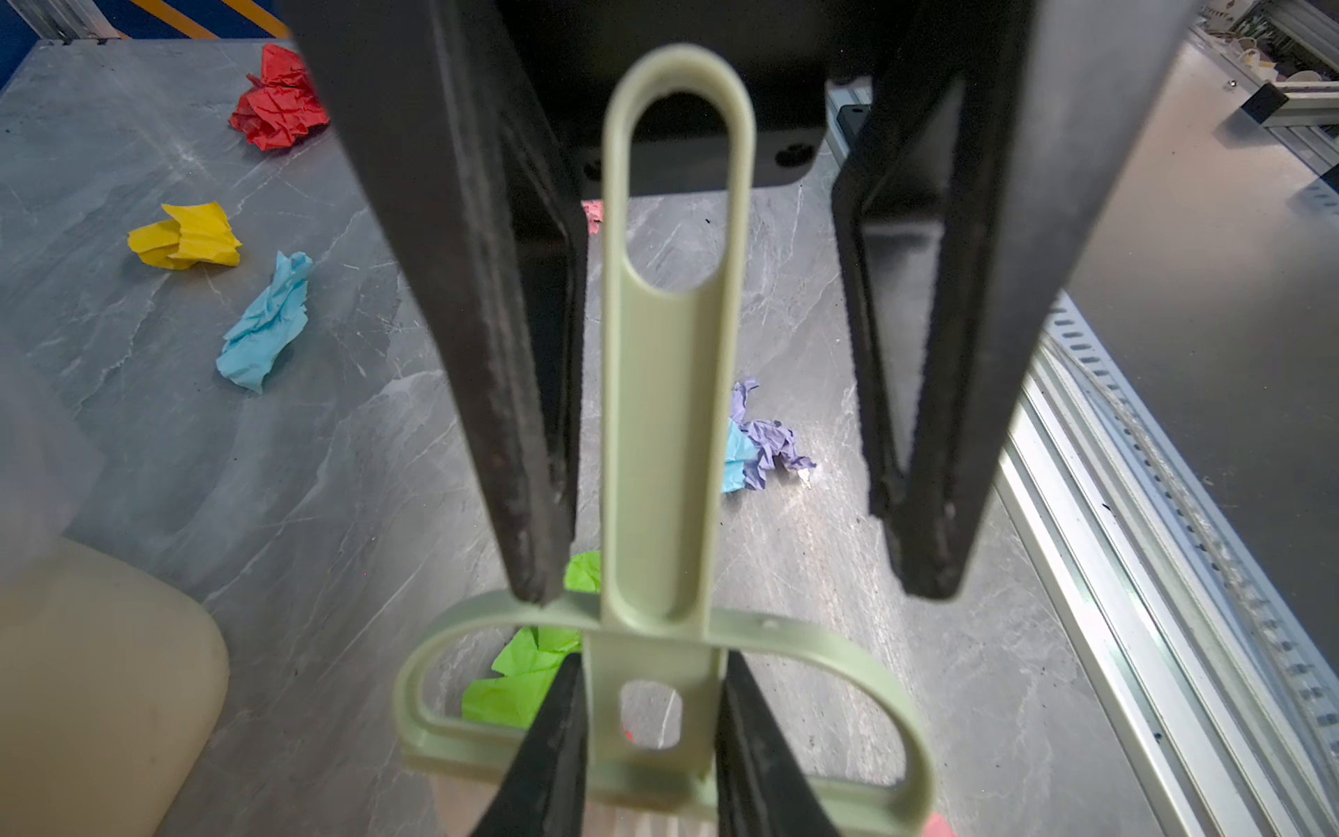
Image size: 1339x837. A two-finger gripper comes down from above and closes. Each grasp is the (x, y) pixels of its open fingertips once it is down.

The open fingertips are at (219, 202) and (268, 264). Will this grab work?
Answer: No

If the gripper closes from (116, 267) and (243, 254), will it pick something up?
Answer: No

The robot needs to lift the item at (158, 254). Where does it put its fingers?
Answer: [[148, 294], [248, 206]]

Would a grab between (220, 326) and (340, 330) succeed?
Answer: Yes

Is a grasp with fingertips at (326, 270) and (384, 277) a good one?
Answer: No

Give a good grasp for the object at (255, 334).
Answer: [[230, 313], [340, 331]]

